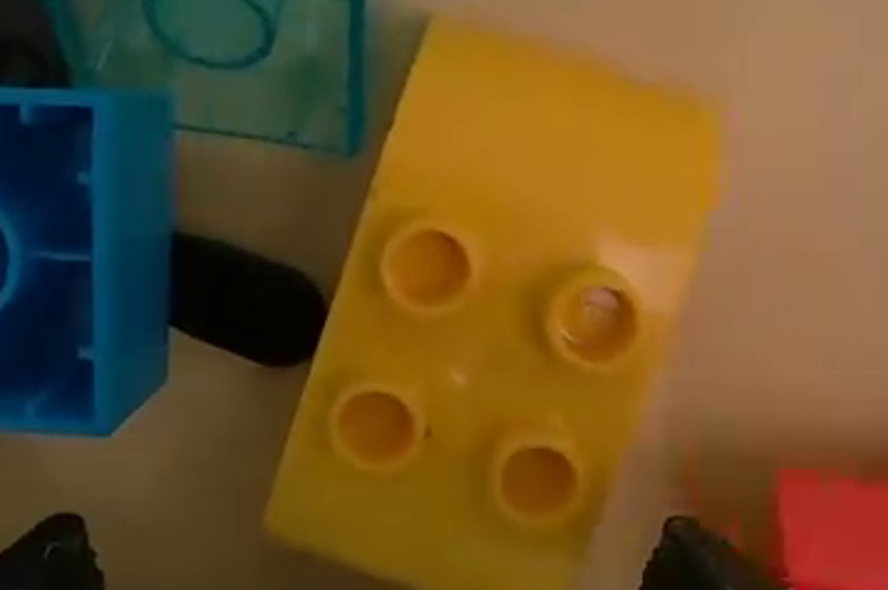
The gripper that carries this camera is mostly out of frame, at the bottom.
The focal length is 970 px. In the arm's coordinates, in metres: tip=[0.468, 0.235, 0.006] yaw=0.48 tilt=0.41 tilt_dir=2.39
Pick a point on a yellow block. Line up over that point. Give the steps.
Yellow block: at (522, 259)
Where the gripper would land: (374, 554)
Gap right in the picture: about 0.014 m
Gap up in the picture: about 0.031 m
Picture right, in the arm's axes = (cos(yaw), sin(yaw)) = (cos(0.48), sin(0.48)) = (0.887, 0.462)
Picture up, in the arm's axes = (-sin(yaw), cos(yaw)) = (-0.462, 0.887)
Move = gap right * picture right + gap up * picture up = 0.014 * (0.887, 0.462) + 0.031 * (-0.462, 0.887) = (-0.002, 0.034) m
Target = tip + move = (0.468, 0.235) + (-0.002, 0.034) = (0.466, 0.269) m
Length of the move = sqrt((-0.002)^2 + 0.034^2) = 0.034 m
Lined up already (within 0.02 m)? 0.034 >= 0.02, so no
